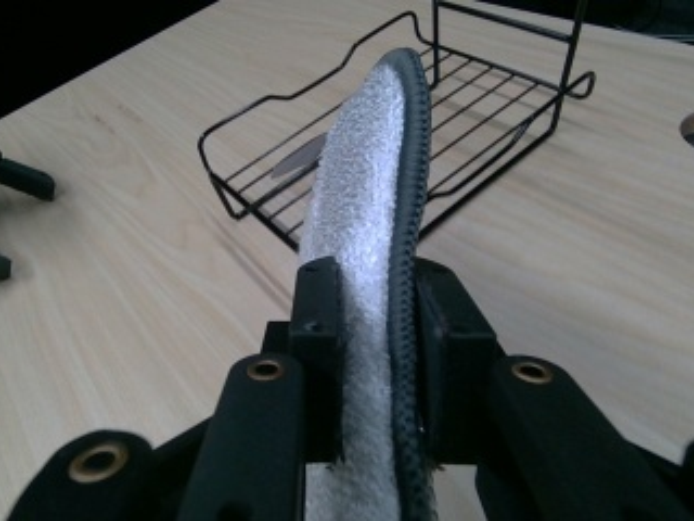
(1) How far away from the viewer does the spot at (391, 270) sit, in centimetres? Return JSON.
Solution: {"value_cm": 9.2}
(2) For the spot at (139, 118) and the spot at (68, 320), how much farther from the camera is the first, in centimetres? Return JSON.
Solution: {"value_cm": 14.2}
(3) What's the 3D distance the spot at (660, 337) to the spot at (68, 320), in centimetres? Return JSON.
Solution: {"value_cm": 32.8}
(4) Which one is more distant from the lens: the spot at (660, 337) or the spot at (601, 192)? Return JSON.
Solution: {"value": "spot at (601, 192)"}
(5) For this image, determine the depth of the spot at (630, 181). Measure in centimetres. Return JSON.
Solution: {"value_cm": 28.1}
